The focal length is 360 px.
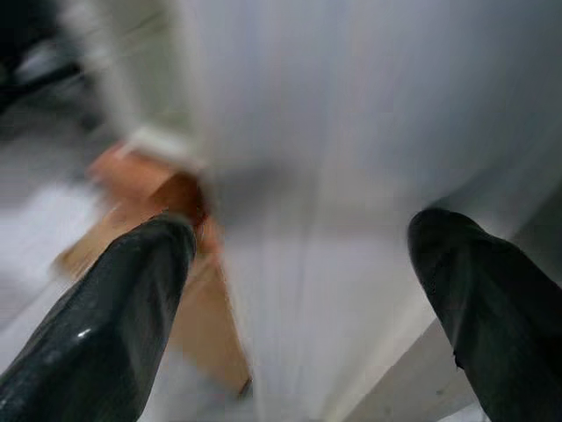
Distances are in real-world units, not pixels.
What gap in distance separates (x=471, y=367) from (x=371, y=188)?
48 mm

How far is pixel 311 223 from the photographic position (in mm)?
114

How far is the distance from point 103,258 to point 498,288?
0.075 m

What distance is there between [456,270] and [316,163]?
0.047 metres

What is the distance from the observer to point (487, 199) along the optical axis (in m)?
0.089

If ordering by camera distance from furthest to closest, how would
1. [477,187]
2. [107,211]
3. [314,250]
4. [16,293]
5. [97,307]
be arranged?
[107,211], [16,293], [314,250], [477,187], [97,307]

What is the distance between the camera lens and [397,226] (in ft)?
0.315

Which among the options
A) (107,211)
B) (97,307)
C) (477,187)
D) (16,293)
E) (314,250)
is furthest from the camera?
(107,211)

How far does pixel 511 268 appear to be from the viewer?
6.8 centimetres

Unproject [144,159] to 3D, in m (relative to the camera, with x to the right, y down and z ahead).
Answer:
(-0.351, -0.133, 0.915)

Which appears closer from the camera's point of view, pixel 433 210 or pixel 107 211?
pixel 433 210

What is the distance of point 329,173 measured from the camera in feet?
0.337

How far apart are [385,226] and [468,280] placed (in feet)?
0.094

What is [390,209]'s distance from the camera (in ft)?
0.315

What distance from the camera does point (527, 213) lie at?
0.089 meters

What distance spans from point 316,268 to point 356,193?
0.121 ft

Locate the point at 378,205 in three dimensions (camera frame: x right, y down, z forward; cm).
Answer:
(2.7, -0.2, 9.8)

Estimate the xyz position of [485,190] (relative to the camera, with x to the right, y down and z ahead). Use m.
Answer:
(0.051, -0.005, 0.089)

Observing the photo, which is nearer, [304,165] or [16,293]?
[304,165]

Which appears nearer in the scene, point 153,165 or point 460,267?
point 460,267

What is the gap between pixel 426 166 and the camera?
0.091 m

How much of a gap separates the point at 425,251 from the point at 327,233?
31mm

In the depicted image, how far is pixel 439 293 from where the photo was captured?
8.4cm
